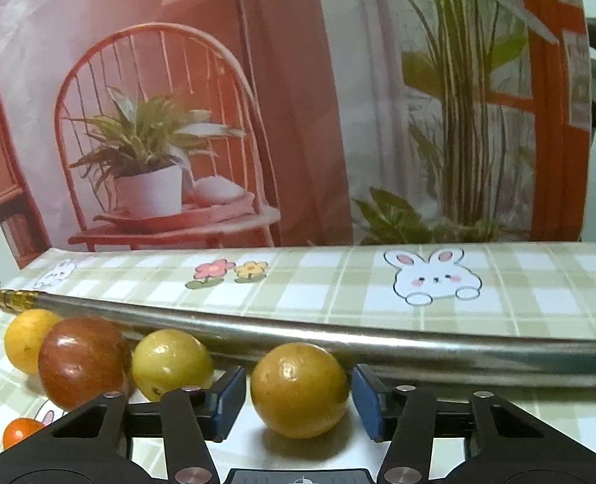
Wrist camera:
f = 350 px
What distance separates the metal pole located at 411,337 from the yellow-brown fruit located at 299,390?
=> 67 mm.
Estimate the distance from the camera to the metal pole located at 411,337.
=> 174 mm.
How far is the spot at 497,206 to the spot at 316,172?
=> 273 mm.
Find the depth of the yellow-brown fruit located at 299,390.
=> 145 mm.
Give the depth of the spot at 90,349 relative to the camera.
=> 173 mm.
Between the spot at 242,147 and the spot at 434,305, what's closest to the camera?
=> The spot at 434,305.
